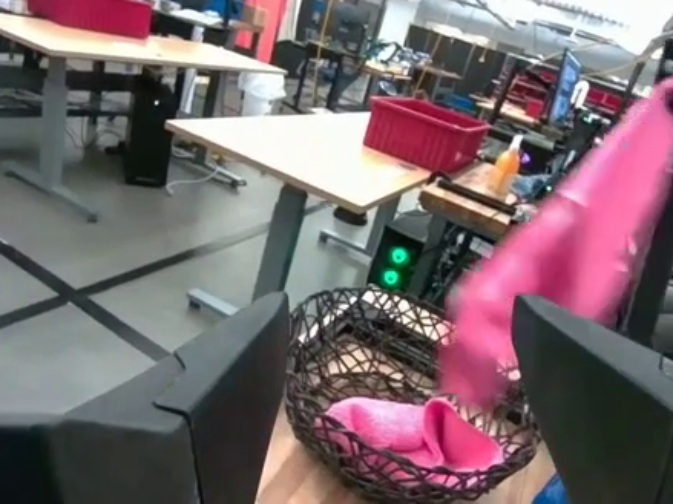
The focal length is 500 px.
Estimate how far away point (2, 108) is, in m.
2.855
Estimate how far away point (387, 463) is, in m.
0.482
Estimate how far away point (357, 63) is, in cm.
517.3
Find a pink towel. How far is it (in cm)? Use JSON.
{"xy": [425, 434], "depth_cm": 51.4}
